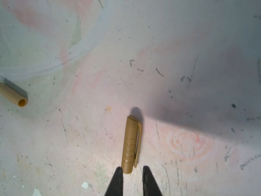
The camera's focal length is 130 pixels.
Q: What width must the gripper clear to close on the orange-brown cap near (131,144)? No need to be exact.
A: 19 mm.
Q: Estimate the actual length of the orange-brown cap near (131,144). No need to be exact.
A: 62 mm.
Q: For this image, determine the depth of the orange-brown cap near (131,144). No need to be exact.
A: 139 mm.
